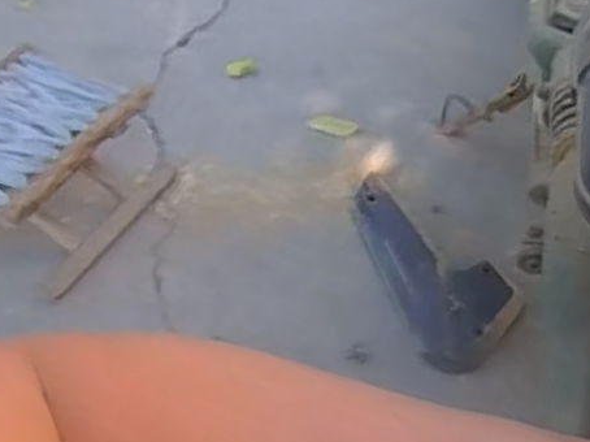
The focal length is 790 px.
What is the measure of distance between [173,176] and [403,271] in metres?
0.34

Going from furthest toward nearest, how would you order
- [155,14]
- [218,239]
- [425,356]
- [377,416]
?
[155,14] > [218,239] > [425,356] > [377,416]

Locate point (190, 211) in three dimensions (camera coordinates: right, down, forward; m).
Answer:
(-0.129, -0.011, 0.987)

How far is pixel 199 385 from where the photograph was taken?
0.941 ft

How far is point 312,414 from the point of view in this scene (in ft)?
0.94

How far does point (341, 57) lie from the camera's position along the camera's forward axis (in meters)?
1.18

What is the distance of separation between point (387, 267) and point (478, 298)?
4.30 inches

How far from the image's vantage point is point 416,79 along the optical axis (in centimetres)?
111.1

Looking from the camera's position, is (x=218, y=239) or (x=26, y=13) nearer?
(x=218, y=239)

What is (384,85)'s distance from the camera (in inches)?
44.09

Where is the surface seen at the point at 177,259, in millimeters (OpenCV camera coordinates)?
(-137, 46, 934)

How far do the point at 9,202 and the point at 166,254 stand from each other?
0.19m

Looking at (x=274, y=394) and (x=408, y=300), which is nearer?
(x=274, y=394)

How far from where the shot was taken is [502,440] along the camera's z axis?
272 millimetres

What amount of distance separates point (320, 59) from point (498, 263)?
45.5cm

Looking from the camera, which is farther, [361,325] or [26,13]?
[26,13]

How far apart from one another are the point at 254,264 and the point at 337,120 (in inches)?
10.61

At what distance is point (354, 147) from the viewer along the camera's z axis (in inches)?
41.33

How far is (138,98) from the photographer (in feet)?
3.02

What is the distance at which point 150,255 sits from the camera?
93.5 cm

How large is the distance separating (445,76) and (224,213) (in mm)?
374

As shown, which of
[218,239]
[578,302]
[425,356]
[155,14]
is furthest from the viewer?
[155,14]

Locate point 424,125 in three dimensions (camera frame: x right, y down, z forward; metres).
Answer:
(0.174, -0.127, 1.058)
